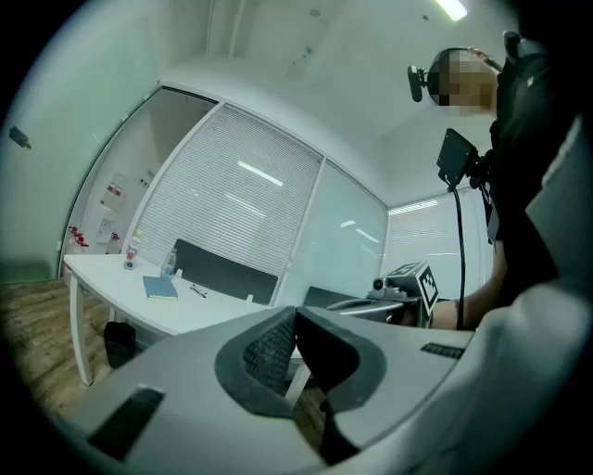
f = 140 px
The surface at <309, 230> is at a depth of 1.29 m.
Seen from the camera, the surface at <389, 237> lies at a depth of 1.78 m.
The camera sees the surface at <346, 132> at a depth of 1.71 m.
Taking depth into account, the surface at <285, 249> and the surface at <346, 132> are 1.92 m apart.
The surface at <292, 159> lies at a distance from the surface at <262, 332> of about 1.50 m.
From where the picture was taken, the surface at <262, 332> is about 0.06 m away.
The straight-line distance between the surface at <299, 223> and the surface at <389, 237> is 1.42 m.
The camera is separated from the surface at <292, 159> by 1.31 m.
